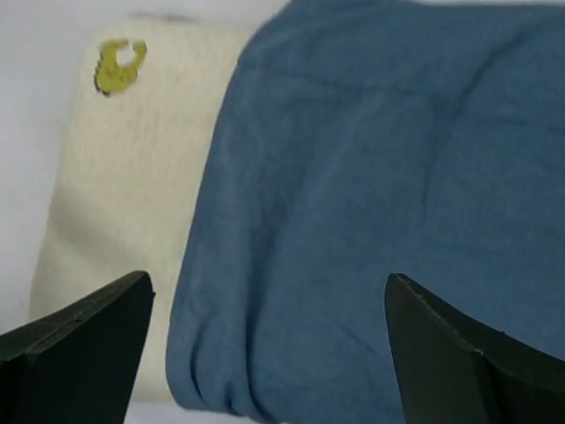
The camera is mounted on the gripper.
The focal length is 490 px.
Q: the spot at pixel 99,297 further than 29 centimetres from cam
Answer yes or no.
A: no
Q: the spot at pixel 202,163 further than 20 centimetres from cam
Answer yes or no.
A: yes
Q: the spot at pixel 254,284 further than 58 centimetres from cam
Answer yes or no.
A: no
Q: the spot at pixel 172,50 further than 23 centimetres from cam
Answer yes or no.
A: yes
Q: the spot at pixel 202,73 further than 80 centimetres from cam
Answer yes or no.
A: no
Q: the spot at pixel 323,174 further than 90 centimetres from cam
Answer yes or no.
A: no
